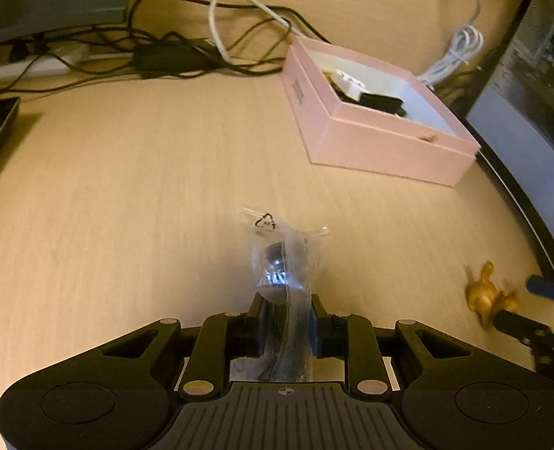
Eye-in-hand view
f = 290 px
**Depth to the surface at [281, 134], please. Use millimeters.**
286

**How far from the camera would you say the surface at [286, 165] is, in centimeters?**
25.6

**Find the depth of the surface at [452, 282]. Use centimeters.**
22.4

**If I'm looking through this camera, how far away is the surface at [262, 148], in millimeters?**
264

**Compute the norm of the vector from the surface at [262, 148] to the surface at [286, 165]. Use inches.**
1.1

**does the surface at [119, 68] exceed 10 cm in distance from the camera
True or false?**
true

